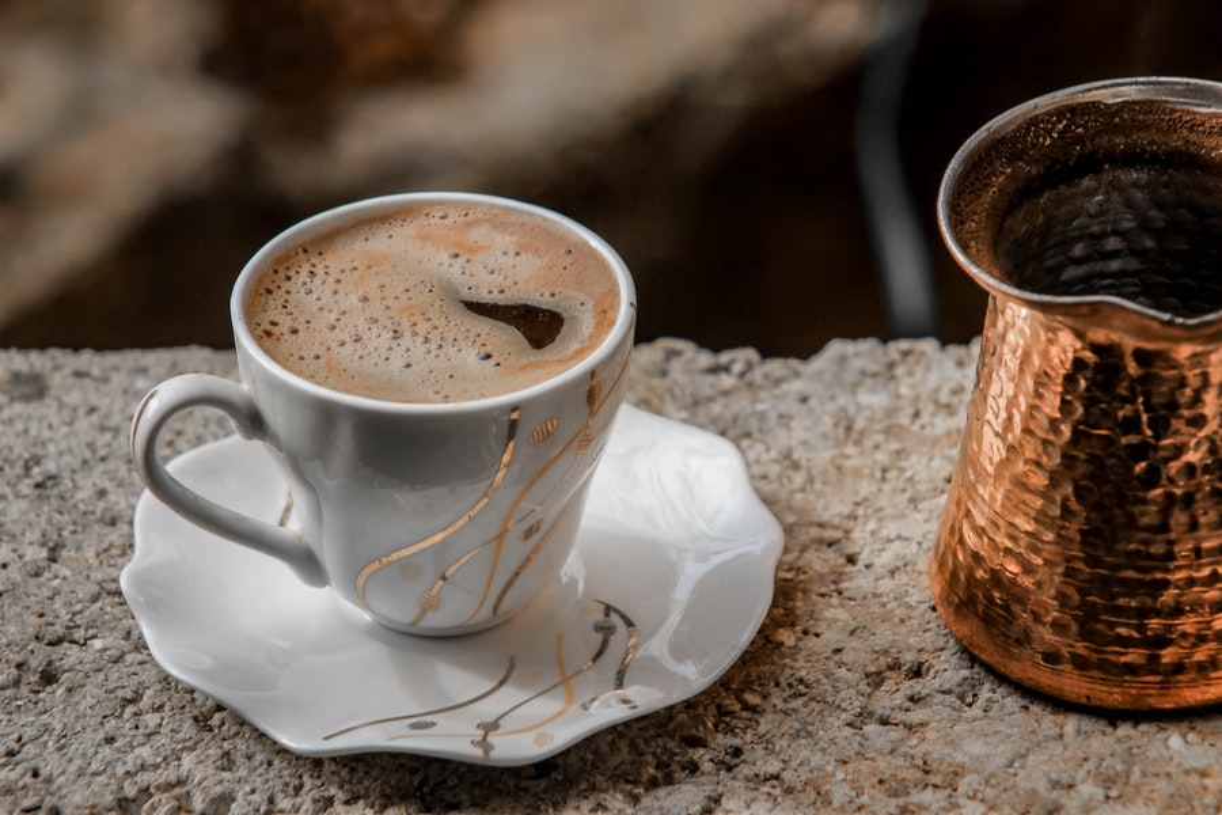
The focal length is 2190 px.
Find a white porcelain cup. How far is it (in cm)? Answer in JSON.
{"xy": [409, 462], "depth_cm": 34.3}
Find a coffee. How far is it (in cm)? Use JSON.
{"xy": [436, 304], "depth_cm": 36.9}
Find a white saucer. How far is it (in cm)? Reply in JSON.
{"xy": [485, 683], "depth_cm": 36.4}
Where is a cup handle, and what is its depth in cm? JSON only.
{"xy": [192, 499], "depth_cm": 36.0}
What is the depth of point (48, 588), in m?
0.392
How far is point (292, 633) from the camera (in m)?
0.371
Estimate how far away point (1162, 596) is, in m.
0.346
